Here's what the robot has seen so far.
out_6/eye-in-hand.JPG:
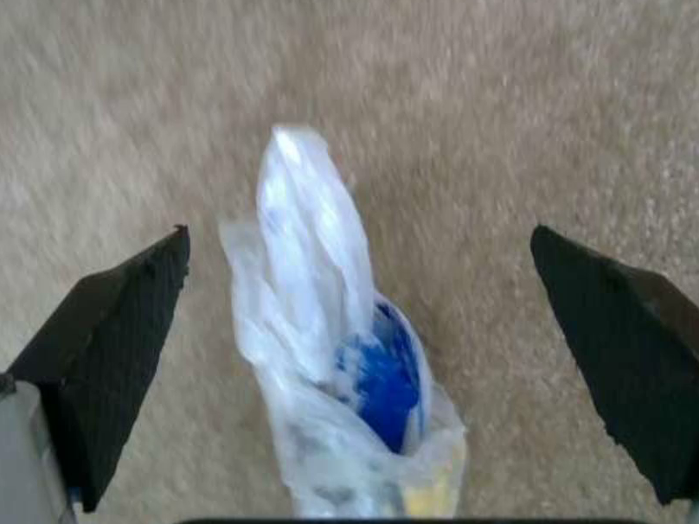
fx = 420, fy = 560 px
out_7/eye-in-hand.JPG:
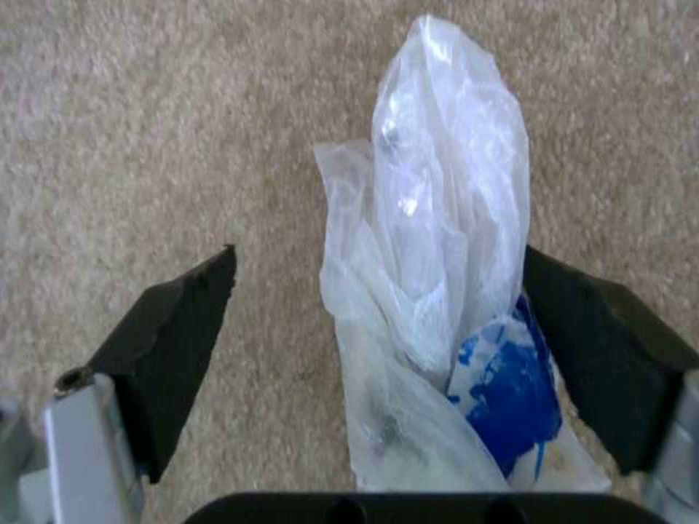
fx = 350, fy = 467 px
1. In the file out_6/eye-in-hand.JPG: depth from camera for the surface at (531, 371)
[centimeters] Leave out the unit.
22
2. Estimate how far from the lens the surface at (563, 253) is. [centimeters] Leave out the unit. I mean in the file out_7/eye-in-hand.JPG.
16
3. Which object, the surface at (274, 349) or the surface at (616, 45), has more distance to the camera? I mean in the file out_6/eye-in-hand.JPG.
surface at (616, 45)
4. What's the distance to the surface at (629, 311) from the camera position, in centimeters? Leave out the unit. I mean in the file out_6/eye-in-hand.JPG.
9
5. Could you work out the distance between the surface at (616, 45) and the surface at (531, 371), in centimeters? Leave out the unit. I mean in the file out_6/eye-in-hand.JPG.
14
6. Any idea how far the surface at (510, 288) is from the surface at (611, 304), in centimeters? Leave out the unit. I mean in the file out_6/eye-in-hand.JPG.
13
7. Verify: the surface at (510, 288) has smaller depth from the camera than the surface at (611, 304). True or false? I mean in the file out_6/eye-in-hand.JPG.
false
